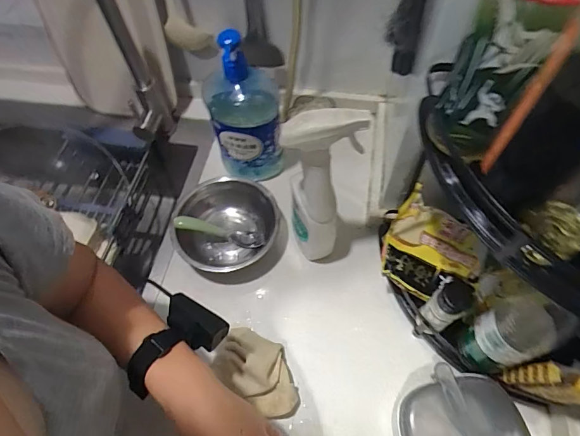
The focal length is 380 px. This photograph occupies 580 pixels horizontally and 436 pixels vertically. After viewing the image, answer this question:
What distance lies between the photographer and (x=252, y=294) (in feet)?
1.910

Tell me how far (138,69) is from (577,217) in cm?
62.1

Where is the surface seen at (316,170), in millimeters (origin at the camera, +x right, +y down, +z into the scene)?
(31, -56, 449)

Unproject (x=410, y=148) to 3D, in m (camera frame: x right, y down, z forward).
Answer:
(0.162, -0.093, 0.507)

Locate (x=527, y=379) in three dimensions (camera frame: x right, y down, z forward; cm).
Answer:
(26.5, 18.0, 41.9)

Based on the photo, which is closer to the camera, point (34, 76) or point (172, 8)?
point (172, 8)

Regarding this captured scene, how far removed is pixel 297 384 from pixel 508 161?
392mm

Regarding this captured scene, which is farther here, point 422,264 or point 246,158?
point 246,158

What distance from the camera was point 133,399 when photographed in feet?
1.431

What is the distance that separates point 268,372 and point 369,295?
191mm

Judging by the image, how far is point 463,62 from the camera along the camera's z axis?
11.87 inches

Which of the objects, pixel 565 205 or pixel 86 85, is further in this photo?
pixel 86 85

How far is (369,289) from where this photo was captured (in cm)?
57.4

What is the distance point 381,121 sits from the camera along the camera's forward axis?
730 millimetres

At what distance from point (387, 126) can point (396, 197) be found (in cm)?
19.7

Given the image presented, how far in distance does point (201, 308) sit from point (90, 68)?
0.522 meters

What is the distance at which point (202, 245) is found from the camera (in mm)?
609

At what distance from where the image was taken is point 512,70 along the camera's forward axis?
26.3cm

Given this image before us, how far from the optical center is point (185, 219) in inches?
23.08

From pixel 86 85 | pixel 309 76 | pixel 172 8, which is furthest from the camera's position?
pixel 309 76

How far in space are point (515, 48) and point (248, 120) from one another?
41.5 centimetres

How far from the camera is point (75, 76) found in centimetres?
71.9

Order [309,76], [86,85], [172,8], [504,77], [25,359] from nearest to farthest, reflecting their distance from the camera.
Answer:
[25,359] < [504,77] < [172,8] < [86,85] < [309,76]
